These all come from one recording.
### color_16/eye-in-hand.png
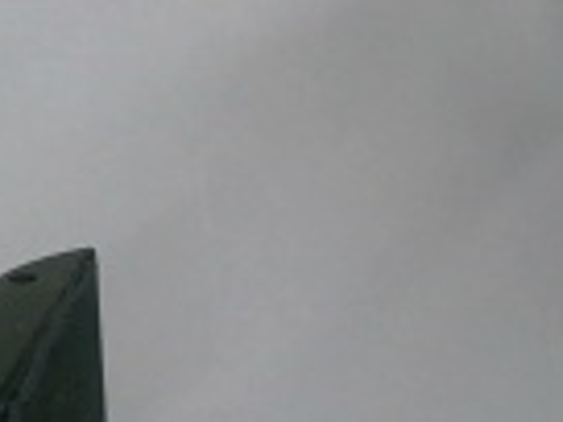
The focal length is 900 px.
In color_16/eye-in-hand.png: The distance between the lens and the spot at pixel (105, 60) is 8.8 in.
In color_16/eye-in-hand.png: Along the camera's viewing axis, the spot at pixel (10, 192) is 7.5 in out.
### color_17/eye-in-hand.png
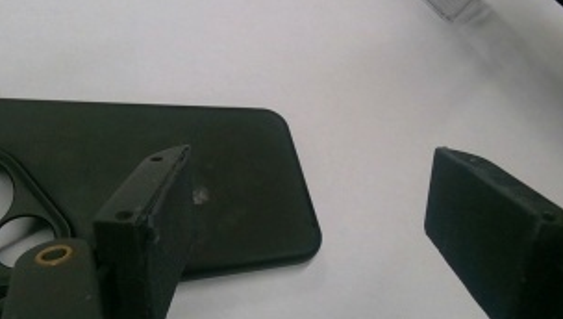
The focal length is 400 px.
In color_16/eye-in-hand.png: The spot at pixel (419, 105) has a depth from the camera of 10.5 in.
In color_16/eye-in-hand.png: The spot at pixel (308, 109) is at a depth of 9.6 in.
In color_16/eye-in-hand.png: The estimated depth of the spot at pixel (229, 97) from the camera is 9.2 in.
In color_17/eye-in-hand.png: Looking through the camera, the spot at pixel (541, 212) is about 2.9 in away.
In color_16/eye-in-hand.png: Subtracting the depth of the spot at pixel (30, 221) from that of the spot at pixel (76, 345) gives -3.8 in.
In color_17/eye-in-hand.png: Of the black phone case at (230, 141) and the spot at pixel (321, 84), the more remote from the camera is the spot at pixel (321, 84).
